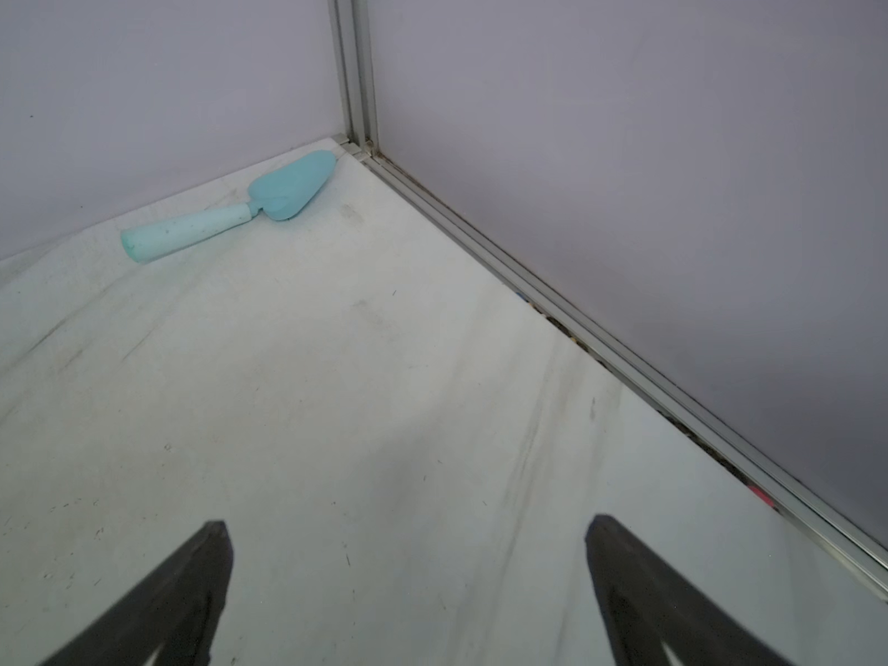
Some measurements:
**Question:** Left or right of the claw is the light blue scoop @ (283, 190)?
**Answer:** Left!

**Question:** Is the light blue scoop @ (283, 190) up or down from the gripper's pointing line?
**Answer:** Up.

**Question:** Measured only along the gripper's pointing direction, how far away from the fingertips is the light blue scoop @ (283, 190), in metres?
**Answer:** About 0.315 metres.

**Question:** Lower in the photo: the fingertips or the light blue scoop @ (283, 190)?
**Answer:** The fingertips.

